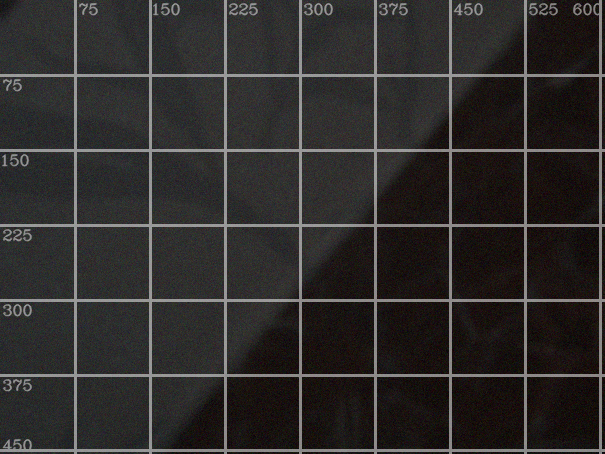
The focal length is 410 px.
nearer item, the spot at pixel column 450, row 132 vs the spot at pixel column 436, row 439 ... The spot at pixel column 436, row 439.
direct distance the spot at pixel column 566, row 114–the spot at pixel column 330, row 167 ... 26 centimetres.
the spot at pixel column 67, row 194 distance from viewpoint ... 41 centimetres.
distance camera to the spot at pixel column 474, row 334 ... 32 centimetres.
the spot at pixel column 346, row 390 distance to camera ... 38 centimetres.
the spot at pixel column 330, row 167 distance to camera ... 51 centimetres.
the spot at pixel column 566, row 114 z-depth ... 38 centimetres.
